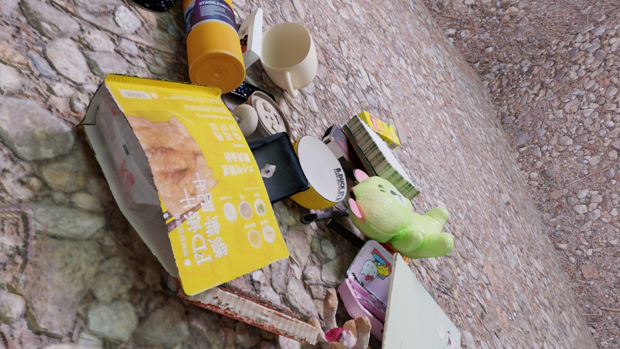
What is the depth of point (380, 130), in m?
1.02
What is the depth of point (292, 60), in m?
0.74
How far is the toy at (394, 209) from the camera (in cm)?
74.7
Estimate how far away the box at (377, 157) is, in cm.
89.4
